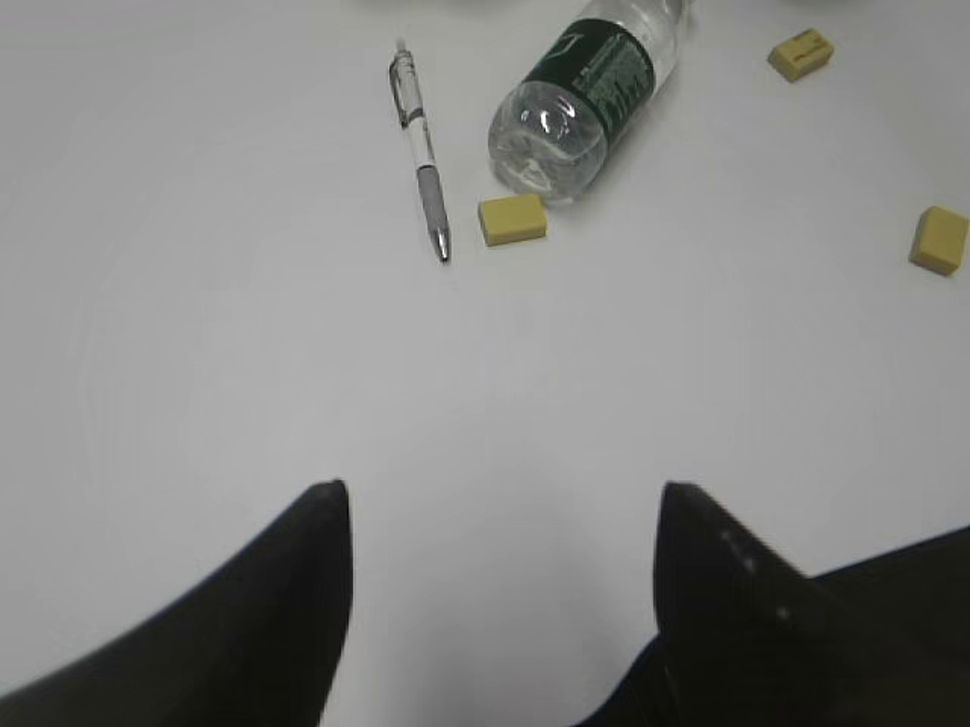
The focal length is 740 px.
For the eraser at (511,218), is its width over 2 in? no
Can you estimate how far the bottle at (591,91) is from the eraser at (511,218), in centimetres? 7.2 cm
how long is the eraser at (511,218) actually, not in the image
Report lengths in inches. 1.4 in
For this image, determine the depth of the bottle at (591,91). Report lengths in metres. 0.359 m
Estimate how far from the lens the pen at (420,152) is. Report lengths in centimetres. 39.4 cm
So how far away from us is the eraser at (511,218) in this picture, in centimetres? 37.8 cm
